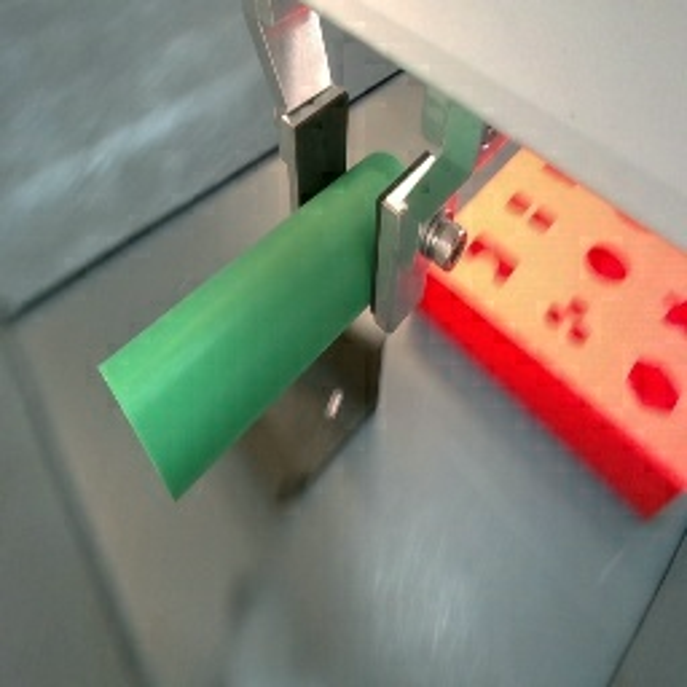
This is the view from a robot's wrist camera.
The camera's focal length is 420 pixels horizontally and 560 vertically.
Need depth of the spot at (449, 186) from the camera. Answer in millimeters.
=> 121 millimeters
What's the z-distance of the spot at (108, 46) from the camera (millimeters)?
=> 441 millimeters
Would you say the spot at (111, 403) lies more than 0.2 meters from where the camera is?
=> yes
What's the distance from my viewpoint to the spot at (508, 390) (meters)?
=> 0.362 meters
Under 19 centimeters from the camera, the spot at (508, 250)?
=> no
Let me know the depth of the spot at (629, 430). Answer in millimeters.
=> 292 millimeters
